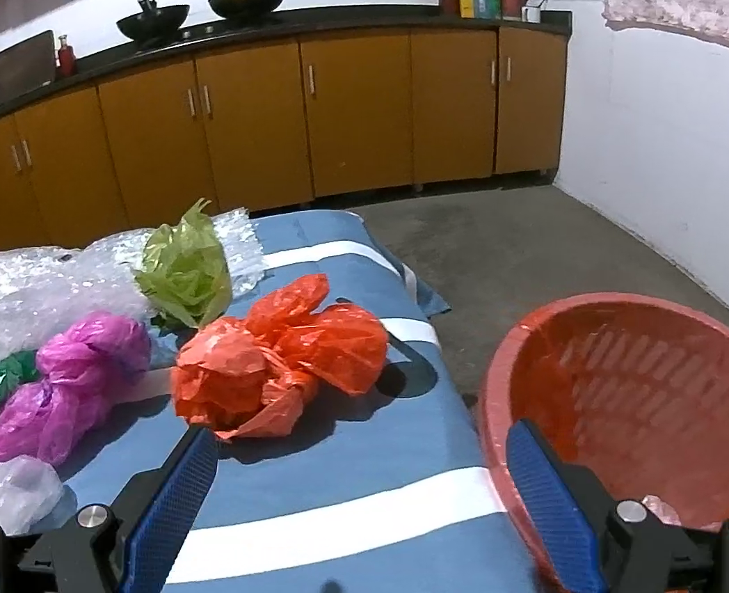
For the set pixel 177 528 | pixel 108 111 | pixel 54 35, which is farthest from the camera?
pixel 54 35

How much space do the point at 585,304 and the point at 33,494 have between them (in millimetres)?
401

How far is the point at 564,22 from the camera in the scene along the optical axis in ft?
4.889

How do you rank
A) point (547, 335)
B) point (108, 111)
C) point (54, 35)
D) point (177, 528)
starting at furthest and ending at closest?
point (54, 35) > point (108, 111) > point (547, 335) > point (177, 528)

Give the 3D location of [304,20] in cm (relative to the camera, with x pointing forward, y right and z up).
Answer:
(172.7, -28.5, 131.8)

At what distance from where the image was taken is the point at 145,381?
0.269m

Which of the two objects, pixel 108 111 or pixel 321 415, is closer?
pixel 321 415

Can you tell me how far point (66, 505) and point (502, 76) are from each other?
1897 mm

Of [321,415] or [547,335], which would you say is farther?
[547,335]

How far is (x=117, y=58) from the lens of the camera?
1.554 metres

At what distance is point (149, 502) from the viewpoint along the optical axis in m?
0.071

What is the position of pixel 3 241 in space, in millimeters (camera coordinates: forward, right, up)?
(1356, -1557, 259)

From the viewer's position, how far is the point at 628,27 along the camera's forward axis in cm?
116.2

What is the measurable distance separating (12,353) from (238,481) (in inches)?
6.49

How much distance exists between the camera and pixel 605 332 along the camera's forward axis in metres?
0.330

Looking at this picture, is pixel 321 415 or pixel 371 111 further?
pixel 371 111

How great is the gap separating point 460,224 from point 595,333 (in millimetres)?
1322

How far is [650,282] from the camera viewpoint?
4.022 ft

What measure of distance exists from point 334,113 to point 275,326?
1.480m

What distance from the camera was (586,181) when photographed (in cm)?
170.1

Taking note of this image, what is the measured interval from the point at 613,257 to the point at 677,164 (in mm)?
439

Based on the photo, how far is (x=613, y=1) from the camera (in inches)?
45.40

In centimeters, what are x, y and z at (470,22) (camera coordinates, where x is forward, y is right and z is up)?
(142.3, 42.0, 109.7)
